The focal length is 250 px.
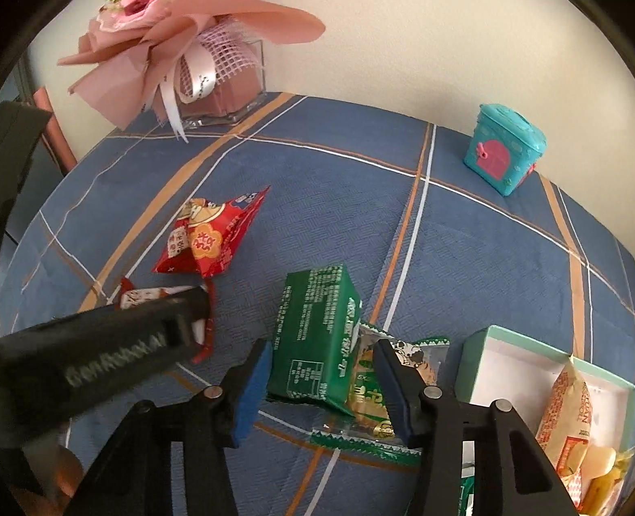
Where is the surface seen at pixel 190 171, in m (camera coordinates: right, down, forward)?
(-0.134, -0.094, 0.228)

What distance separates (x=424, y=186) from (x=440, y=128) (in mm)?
162

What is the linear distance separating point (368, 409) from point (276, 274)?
0.101 metres

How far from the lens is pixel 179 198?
0.207 metres

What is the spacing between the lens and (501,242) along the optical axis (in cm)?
17.7

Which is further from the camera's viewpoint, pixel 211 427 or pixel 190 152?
pixel 190 152

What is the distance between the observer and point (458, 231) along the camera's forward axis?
0.597 ft

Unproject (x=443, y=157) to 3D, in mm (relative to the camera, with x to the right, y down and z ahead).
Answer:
(144, -119, 244)

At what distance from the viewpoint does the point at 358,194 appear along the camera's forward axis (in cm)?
20.2

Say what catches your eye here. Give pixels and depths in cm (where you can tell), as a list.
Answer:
- pale green box (514, 338): 10.9 cm
- orange-printed snack bag (567, 415)
- pink bouquet (174, 46)
- teal toy box (504, 155): 18.9 cm
- green packet (320, 338): 10.6 cm

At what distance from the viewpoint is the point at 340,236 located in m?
0.179

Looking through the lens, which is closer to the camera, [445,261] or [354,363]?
[354,363]

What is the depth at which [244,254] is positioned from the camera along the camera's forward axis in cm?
17.1

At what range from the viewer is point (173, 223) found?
0.190m

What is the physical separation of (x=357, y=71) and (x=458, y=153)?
0.183m

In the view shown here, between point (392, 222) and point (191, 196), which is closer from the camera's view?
point (392, 222)

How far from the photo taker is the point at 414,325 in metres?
0.143

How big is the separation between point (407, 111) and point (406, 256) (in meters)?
0.261
